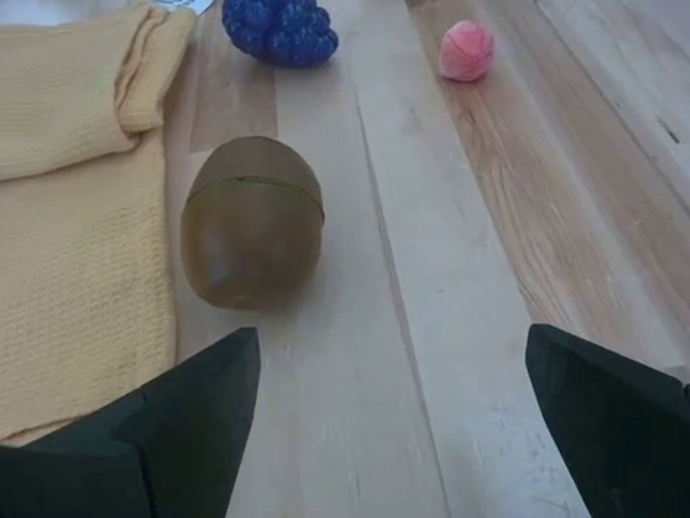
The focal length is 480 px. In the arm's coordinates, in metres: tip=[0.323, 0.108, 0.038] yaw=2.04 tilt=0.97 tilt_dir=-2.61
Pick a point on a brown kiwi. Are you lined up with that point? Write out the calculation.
Brown kiwi: pixel (250, 217)
Where the gripper would land if lowered straight down: (397, 418)
Gap right in the image: about -0.044 m
Gap up in the image: about 0.053 m
Image right, in the arm's axes = (cos(yaw), sin(yaw)) = (cos(2.04), sin(2.04)) = (-0.452, 0.892)
Image up, in the arm's axes = (-sin(yaw), cos(yaw)) = (-0.892, -0.452)
Move = gap right * image right + gap up * image up = -0.044 * (-0.452, 0.892) + 0.053 * (-0.892, -0.452) = (-0.027, -0.063) m
Goal = tip + move = (0.323, 0.108) + (-0.027, -0.063) = (0.296, 0.045) m
Length of the move = sqrt((-0.027)^2 + (-0.063)^2) = 0.069 m
Lined up (within 0.02 m)? 0.069 >= 0.02, so no
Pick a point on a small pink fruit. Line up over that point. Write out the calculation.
Small pink fruit: pixel (467, 50)
Where the gripper would land if lowered straight down: (397, 418)
Gap right in the image: about 0.044 m
Gap up in the image: about 0.175 m
Image right, in the arm's axes = (cos(yaw), sin(yaw)) = (cos(2.04), sin(2.04)) = (-0.452, 0.892)
Image up, in the arm's axes = (-sin(yaw), cos(yaw)) = (-0.892, -0.452)
Move = gap right * image right + gap up * image up = 0.044 * (-0.452, 0.892) + 0.175 * (-0.892, -0.452) = (-0.176, -0.040) m
Goal = tip + move = (0.323, 0.108) + (-0.176, -0.040) = (0.147, 0.068) m
Length of the move = sqrt((-0.176)^2 + (-0.040)^2) = 0.180 m
Lined up already (within 0.02 m)? 0.180 >= 0.02, so no
